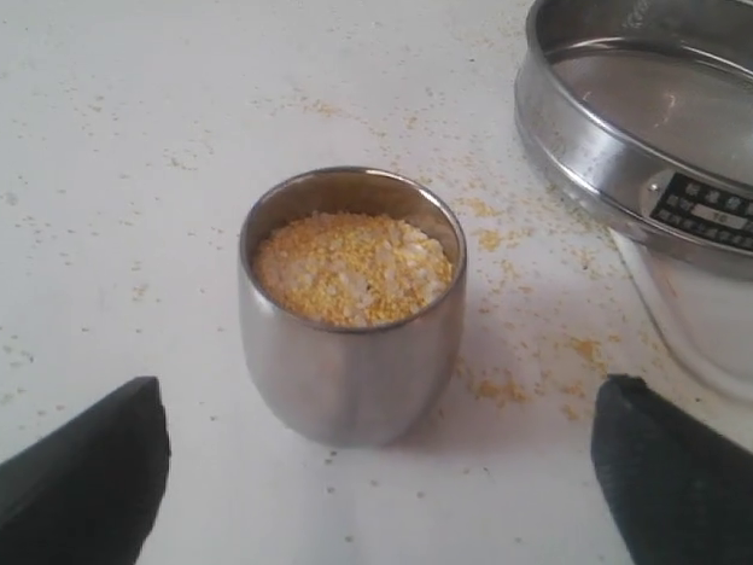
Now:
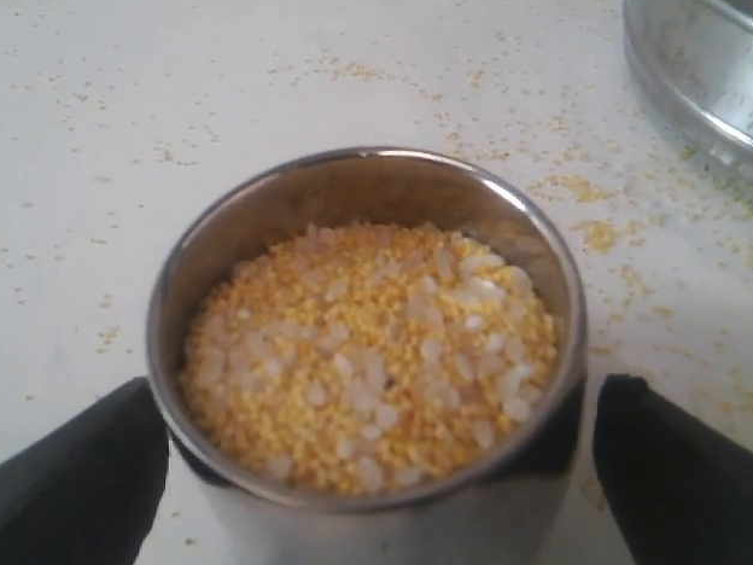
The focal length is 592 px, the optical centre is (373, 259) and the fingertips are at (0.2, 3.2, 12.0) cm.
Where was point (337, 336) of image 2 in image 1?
[339, 266]
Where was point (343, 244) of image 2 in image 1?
[335, 222]
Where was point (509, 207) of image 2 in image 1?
[432, 206]
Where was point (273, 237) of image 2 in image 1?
[292, 216]
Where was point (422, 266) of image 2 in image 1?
[382, 236]
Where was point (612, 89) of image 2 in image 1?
[505, 140]
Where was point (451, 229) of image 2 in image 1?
[399, 218]
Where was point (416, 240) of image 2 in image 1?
[378, 223]
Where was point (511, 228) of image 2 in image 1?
[432, 219]
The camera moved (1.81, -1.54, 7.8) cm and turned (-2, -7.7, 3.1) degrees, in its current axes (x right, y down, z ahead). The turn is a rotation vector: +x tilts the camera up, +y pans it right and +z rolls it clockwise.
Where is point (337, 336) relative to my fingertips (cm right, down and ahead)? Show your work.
Match in image 1: (339, 266)
Lens distortion: small
With the camera's turn undone = (339, 266) rotated by (2, 7.7, -3.1) degrees = (419, 245)
Disparity in y = 245 - 336 = -91 px
Pixels from centre = 245 - 259 = -14 px
Depth = (focal length * move down - pixels from centre * move ahead) / disparity = (592 * (-1.54) - (-14) * 7.8) / (-91) = (-911.68 - (-109.2)) / (-91) = -802.48 / (-91) = 8.8 cm
Right of the camera = (x - centre x) * depth / focal length = (337 - 373) * 8.8 / 592 = -0.5 cm
Down from the camera = (y - centre y) * depth / focal length = (336 - 259) * 8.8 / 592 = 1.1 cm
Offset = (right, down, depth) - fingertips = (-0.5, 1.1, 8.8) - (0.2, 3.2, 12.0) = (-0.7, -2.1, -3.2) cm
If I closed now, would that point be between the fingertips? no
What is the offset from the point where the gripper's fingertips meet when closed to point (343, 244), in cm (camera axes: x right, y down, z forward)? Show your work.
Match in image 1: (335, 222)
Lens distortion: small
With the camera's turn undone = (335, 222) rotated by (2, 7.7, -3.1) degrees = (412, 201)
Disparity in x = 412 - 343 = 69 px
Pixels from centre = 412 - 373 = 39 px
Depth = (focal length * move right - pixels from centre * move ahead) / disparity = (592 * 1.81 - 39 * 7.8) / 69 = (1071.52 - 304.2) / 69 = 767.32 / 69 = 11.1 cm
Right of the camera = (x - centre x) * depth / focal length = (343 - 373) * 11.1 / 592 = -0.6 cm
Down from the camera = (y - centre y) * depth / focal length = (244 - 259) * 11.1 / 592 = -0.3 cm
Offset = (right, down, depth) - fingertips = (-0.6, -0.3, 11.1) - (0.2, 3.2, 12.0) = (-0.8, -3.5, -0.9) cm
If I closed now, would that point be between the fingertips? no
